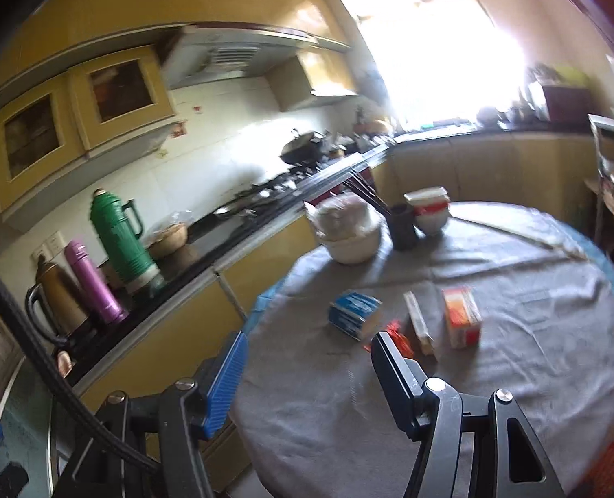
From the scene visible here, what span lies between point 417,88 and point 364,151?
83.4 cm

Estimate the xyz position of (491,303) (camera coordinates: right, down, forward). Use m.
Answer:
(0.319, 0.086, 0.339)

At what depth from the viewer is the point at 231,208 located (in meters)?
0.794

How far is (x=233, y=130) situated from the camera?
133.4 cm

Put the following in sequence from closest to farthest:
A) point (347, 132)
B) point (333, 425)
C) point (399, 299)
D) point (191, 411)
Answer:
point (191, 411) → point (333, 425) → point (399, 299) → point (347, 132)

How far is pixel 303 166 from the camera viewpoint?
130.9 centimetres

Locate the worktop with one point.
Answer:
[567, 348]

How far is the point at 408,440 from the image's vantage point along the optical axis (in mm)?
214

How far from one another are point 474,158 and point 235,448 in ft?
6.167

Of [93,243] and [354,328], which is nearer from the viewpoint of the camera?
[354,328]

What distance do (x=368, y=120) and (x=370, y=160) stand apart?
2.959 ft

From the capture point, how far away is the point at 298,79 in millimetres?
1393

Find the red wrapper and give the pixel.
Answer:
(400, 340)

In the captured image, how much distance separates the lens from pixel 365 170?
4.212 feet

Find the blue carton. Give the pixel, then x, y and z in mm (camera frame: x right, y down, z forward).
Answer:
[353,314], at (80, 110, 413)

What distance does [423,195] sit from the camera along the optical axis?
585 millimetres

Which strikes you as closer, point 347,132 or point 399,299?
point 399,299

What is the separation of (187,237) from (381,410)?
1.041 meters

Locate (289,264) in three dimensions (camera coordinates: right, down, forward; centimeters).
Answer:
(-6.0, 5.2, 86.3)

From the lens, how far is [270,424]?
11.87 inches
